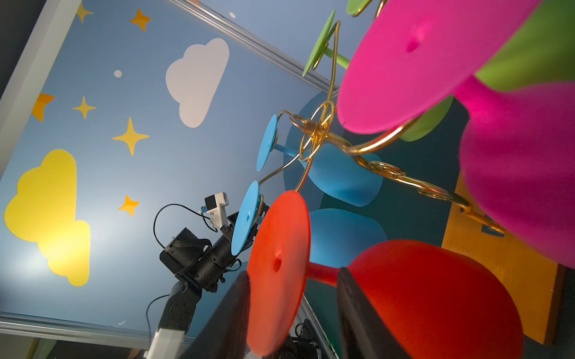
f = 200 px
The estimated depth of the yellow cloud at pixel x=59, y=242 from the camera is 0.610 m.
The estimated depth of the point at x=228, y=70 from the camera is 0.727 m.
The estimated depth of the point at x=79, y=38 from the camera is 0.602 m.
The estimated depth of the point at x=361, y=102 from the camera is 0.082 m.
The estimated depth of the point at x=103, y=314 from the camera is 0.652 m.
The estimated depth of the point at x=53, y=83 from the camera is 0.590 m.
